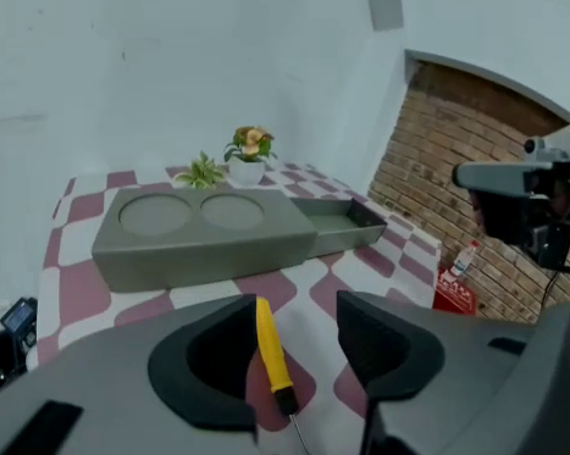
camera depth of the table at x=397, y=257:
34.1 centimeters
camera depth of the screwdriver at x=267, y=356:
13.8 centimeters
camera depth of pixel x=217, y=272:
19.8 centimeters
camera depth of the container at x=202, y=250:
16.8 centimeters
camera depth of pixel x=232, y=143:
37.1 centimeters
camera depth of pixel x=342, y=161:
80.2 centimeters
